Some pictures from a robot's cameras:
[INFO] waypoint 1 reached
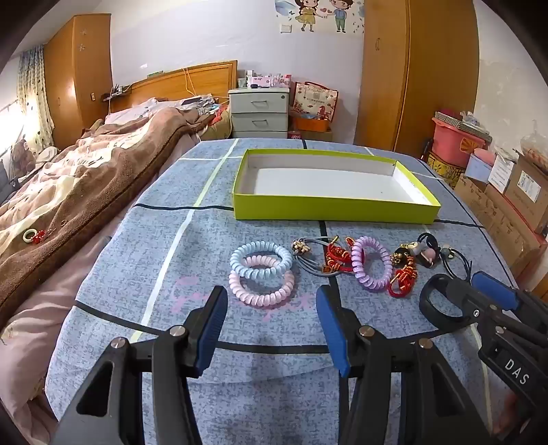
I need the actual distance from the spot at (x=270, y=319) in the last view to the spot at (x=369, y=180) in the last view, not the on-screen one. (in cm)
28.3 centimetres

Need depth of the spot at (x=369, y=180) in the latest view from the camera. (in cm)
31.8 centimetres

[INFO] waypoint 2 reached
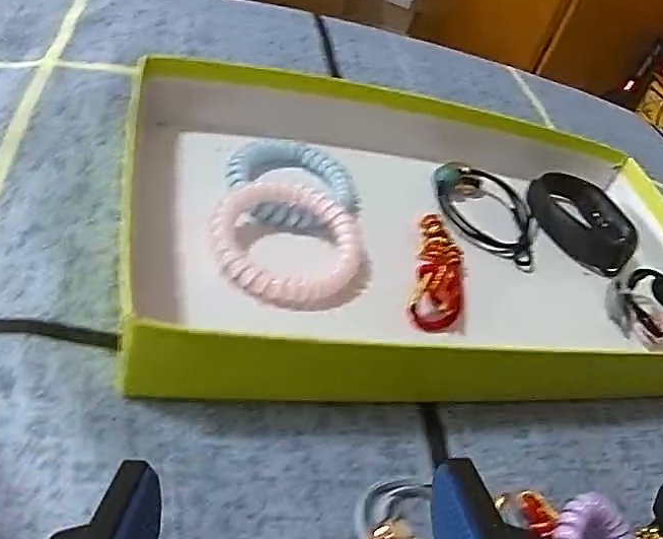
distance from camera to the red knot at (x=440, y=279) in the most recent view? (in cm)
23.6 centimetres

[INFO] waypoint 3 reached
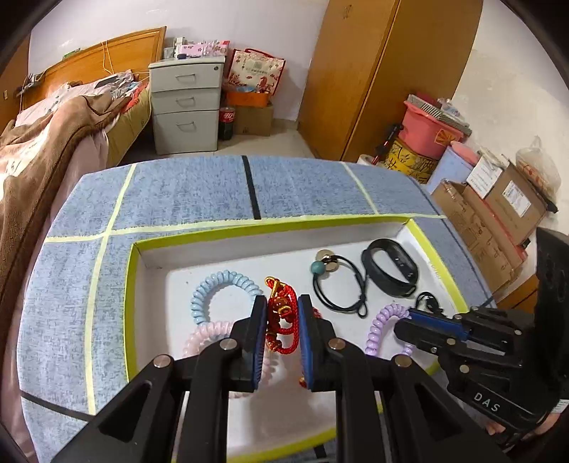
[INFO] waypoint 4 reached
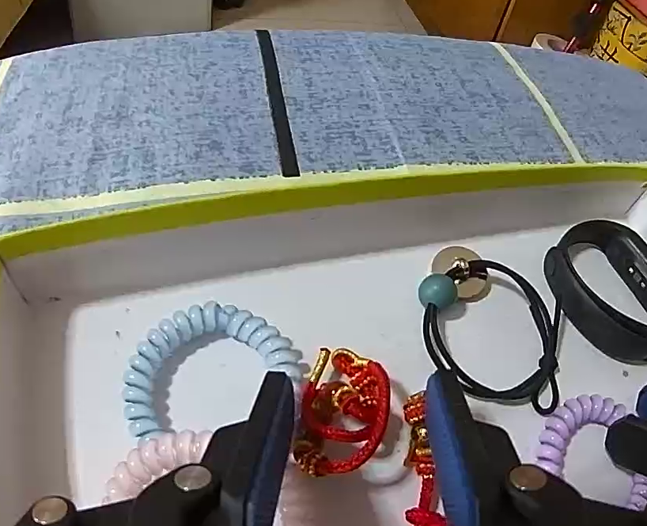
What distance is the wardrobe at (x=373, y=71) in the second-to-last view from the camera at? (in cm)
65.3 centimetres

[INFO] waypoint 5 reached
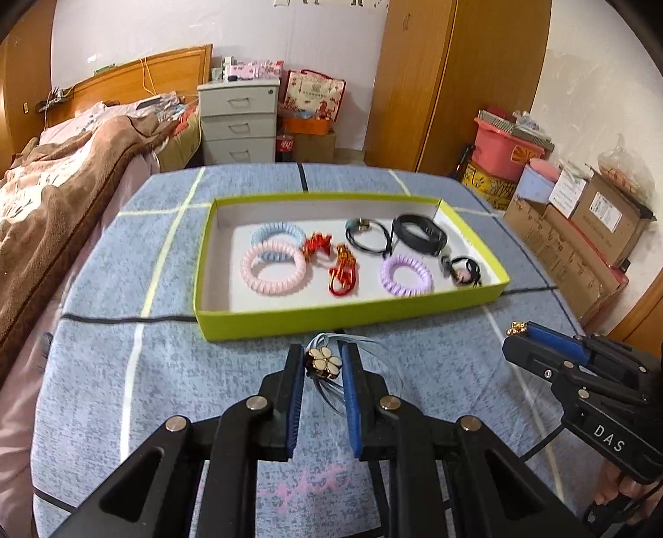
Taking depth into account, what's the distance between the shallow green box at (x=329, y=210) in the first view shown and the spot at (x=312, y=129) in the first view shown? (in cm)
152.7 centimetres

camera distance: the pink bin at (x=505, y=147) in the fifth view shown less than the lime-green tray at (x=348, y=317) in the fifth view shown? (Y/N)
N

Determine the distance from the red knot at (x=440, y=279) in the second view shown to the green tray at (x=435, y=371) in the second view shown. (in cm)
5.8 centimetres

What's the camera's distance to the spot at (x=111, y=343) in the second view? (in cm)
18.0 centimetres

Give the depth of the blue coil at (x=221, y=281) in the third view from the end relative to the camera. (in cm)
15.9 centimetres

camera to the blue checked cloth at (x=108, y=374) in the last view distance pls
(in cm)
13.0 centimetres

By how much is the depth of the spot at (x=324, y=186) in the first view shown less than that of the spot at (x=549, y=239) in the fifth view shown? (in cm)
25.7 centimetres

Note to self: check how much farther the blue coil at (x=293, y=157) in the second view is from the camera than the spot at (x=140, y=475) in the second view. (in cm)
16.4 centimetres

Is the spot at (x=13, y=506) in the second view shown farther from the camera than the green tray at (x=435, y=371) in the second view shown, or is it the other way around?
The green tray at (x=435, y=371) in the second view shown

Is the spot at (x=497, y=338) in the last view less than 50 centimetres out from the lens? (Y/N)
Y

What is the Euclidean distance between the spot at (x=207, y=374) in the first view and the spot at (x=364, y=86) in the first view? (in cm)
188.8 centimetres

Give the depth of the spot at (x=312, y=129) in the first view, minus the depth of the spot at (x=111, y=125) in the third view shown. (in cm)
93.2 centimetres

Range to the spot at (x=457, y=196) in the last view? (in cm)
41.9 centimetres

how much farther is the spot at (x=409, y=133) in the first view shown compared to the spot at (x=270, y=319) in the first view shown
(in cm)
72.4 centimetres

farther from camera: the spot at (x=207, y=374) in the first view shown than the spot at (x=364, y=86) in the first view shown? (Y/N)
N

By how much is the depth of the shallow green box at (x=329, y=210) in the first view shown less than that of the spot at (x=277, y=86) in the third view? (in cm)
95.9 centimetres

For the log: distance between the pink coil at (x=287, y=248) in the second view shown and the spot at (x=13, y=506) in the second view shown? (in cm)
13.4 centimetres

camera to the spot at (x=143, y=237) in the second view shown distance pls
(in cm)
21.4 centimetres

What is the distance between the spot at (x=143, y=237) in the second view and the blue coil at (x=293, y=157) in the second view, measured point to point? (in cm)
8.4 centimetres

